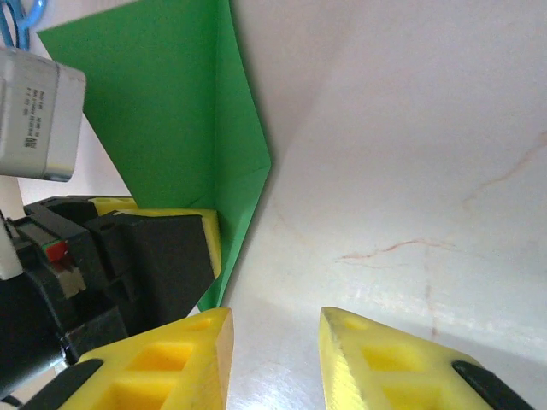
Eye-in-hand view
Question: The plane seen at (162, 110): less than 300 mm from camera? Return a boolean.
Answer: true

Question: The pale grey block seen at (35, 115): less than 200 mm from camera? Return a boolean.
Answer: true

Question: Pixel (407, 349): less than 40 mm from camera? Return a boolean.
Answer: false

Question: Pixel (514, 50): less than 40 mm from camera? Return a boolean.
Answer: false

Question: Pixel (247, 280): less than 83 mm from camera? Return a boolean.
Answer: false

